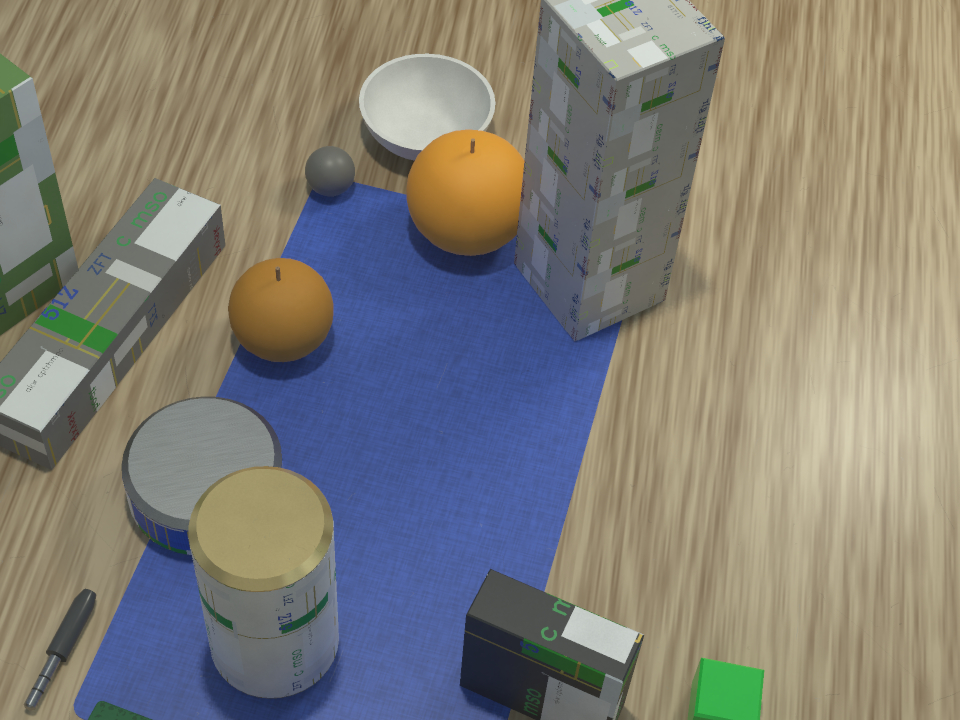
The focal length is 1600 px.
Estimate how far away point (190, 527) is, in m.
0.731
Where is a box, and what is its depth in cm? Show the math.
Position in the image: (104, 320)
Opposite edges: (62, 288), (143, 350)
Apparent size = sqrt((143 - 62)^2 + (350 - 288)^2) = 102 px
Actual size ≈ 5.8 cm
Depth = focal length * actual size / apparent size = 1600 * 5.8 / 102 = 91.0 cm
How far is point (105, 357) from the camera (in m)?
0.891
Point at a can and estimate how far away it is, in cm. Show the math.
Position in the image: (190, 461)
Opposite edges: (135, 519), (250, 408)
Apparent size = sqrt((250 - 135)^2 + (519 - 408)^2) = 160 px
Actual size ≈ 8.5 cm
Depth = focal length * actual size / apparent size = 1600 * 8.5 / 160 = 85.0 cm
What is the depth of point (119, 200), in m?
1.003
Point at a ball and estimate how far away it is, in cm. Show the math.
Position in the image: (330, 171)
Opposite edges: (305, 171), (354, 171)
Apparent size = 354 - 305 = 49 px
Actual size ≈ 3.0 cm
Depth = focal length * actual size / apparent size = 1600 * 3.0 / 49 = 98.0 cm
